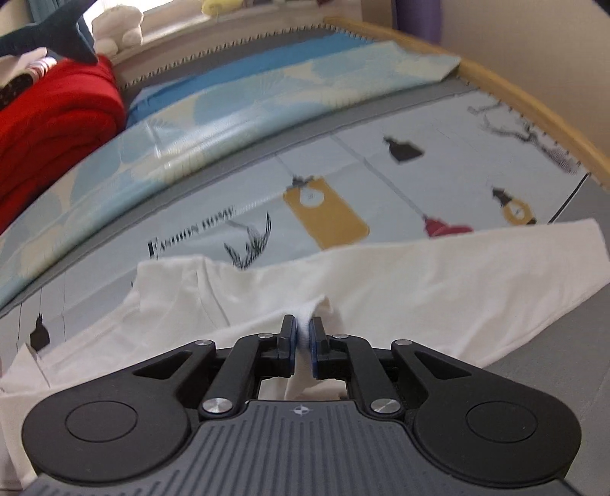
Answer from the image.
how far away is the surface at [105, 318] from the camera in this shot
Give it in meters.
~0.281 meters
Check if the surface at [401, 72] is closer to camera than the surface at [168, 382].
no
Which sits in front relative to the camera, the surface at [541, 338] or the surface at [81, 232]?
the surface at [541, 338]
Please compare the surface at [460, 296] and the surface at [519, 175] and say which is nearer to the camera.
the surface at [460, 296]
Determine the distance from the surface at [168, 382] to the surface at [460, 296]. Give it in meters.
~0.273 meters
